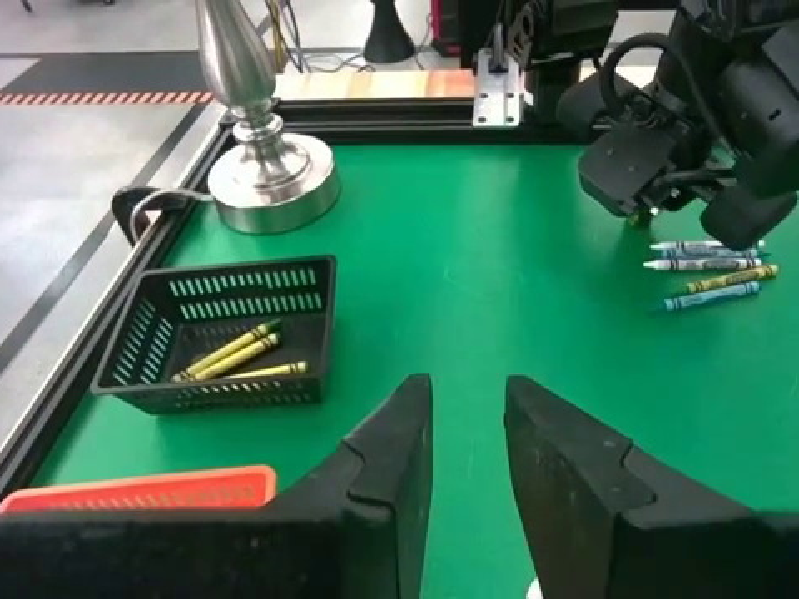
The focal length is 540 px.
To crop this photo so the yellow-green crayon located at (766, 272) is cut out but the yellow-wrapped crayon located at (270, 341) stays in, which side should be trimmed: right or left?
right
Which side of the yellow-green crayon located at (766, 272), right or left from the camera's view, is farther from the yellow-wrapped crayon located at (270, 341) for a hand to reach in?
right
